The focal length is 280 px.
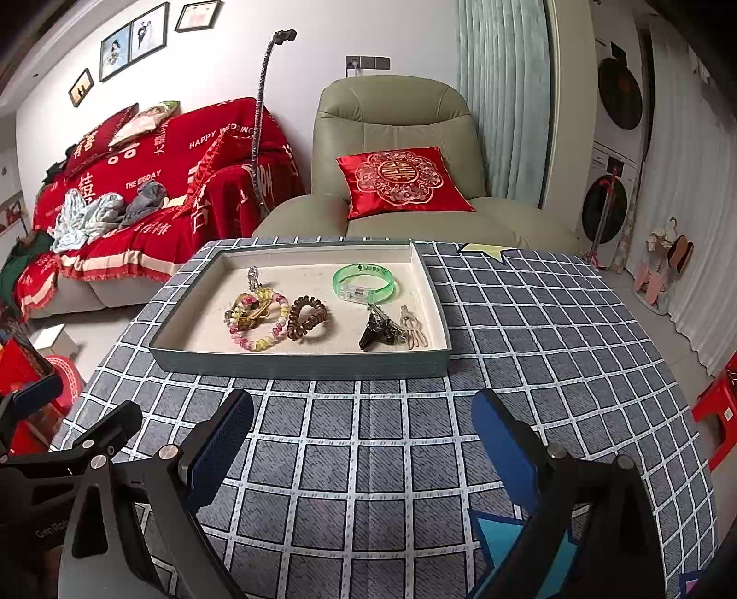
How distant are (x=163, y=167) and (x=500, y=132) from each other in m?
1.775

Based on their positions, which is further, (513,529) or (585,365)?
(585,365)

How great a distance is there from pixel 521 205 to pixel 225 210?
103.0 centimetres

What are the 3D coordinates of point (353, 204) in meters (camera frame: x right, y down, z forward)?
(-0.026, -0.371, 0.909)

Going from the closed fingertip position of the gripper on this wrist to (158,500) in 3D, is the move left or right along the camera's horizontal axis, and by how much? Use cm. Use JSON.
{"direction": "left", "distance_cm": 4.7}

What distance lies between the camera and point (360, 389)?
239 millimetres

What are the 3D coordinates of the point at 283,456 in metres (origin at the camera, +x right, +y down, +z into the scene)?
(-0.058, 0.106, 0.187)

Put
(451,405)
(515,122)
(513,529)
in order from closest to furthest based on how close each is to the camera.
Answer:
(513,529)
(451,405)
(515,122)

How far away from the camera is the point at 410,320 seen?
0.303 metres

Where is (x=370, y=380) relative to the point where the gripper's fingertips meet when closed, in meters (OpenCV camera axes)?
(0.007, 0.021, 0.116)

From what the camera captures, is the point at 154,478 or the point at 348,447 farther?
the point at 348,447

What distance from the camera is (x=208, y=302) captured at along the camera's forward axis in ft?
1.105

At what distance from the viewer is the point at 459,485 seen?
6.50 inches

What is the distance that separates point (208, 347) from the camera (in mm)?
273

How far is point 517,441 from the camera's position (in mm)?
67

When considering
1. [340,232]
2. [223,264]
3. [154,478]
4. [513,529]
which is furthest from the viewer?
[340,232]

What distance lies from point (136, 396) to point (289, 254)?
28.0 centimetres

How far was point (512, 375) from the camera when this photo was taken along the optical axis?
0.239 metres

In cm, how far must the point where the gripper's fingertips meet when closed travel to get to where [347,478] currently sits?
9.1

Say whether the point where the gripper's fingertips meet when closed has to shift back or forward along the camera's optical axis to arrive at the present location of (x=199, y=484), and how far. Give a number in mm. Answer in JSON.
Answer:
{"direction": "back", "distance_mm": 73}

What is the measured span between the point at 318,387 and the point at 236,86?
1.878 metres

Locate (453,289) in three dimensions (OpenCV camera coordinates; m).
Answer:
(0.120, -0.033, 0.354)

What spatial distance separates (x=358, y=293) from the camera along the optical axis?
31.9 cm

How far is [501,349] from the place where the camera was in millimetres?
266

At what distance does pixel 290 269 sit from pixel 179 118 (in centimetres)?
158.7

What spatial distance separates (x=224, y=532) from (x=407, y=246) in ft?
1.270

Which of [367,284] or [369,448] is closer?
[369,448]
